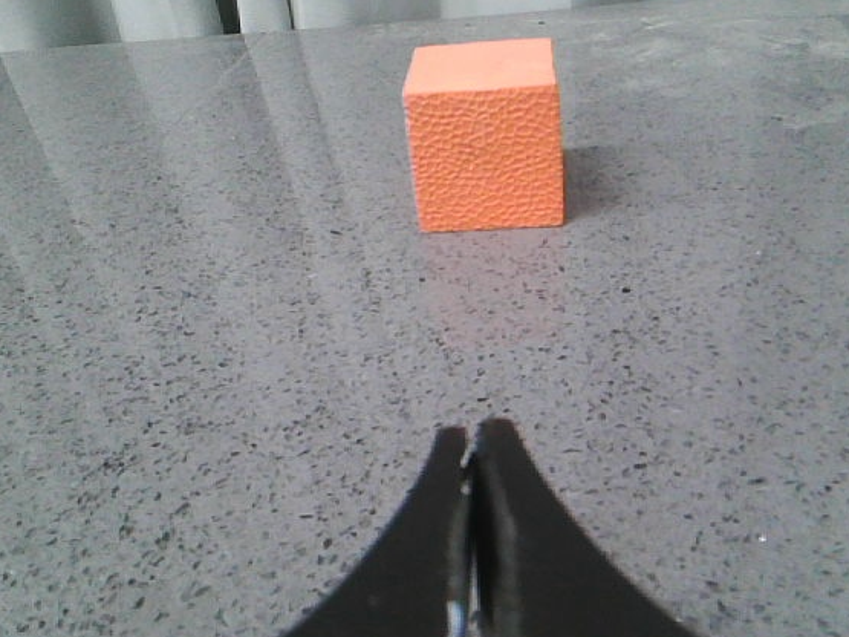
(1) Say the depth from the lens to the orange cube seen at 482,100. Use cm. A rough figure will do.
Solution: Approx. 28 cm.
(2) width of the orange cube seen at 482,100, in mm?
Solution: Approx. 58 mm.
